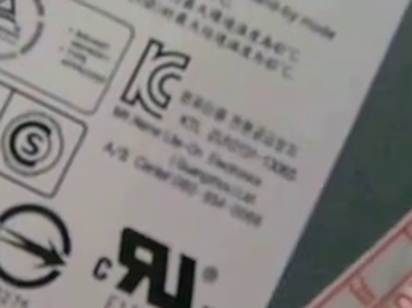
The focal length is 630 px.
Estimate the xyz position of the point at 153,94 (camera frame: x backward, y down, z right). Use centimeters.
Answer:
(-4.5, -0.4, -0.4)

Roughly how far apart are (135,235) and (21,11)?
18mm

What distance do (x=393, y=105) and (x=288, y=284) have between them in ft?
0.050

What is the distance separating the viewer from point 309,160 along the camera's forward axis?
4.7cm

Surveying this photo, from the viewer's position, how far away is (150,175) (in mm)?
44

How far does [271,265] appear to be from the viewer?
45mm

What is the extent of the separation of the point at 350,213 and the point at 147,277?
0.050 ft

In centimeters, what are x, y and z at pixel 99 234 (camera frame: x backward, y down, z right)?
(-4.3, 0.6, -0.7)

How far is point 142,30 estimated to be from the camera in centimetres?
4.6

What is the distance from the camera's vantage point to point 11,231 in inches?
1.66

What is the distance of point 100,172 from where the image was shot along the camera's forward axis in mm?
44

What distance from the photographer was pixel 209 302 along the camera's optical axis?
44 mm

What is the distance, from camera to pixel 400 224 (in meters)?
0.047

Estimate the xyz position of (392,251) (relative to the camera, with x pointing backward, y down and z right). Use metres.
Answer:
(-0.047, 0.007, 0.013)

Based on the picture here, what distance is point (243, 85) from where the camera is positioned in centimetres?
4.6

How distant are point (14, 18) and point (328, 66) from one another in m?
0.023
